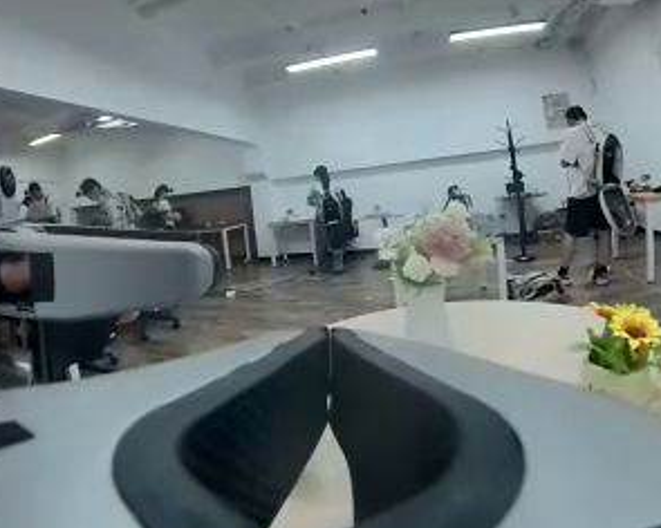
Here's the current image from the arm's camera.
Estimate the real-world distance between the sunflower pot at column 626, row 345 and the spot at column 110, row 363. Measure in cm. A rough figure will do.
289 centimetres

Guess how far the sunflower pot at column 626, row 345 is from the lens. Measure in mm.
410 millimetres

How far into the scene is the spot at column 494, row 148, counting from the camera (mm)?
4394 millimetres

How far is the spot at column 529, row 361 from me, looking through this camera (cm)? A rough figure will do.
69 centimetres

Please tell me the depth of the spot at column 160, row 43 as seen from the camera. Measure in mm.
3083 millimetres

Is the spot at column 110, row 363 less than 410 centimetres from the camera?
Yes

